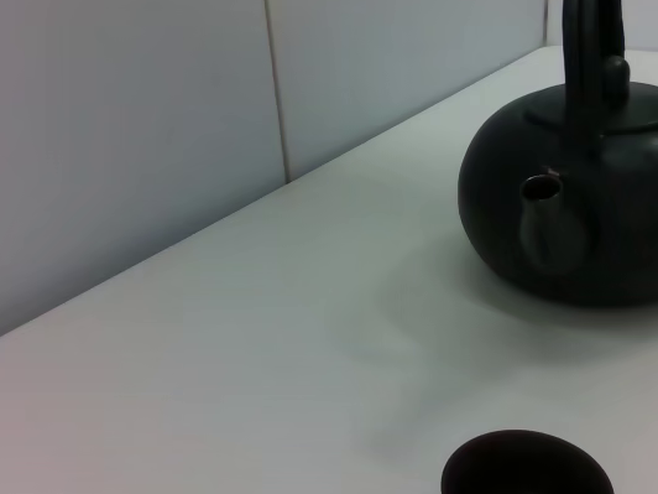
The depth of the surface at x=69, y=467 is 0.299 m.
Of the teacup seen at x=527, y=487 and the surface at x=178, y=48, the camera is farther from the surface at x=178, y=48.
From where the picture was taken, the surface at x=386, y=459 is about 0.285 m away.
The distance between the camera and the surface at x=298, y=295 comes out to 0.397 m.
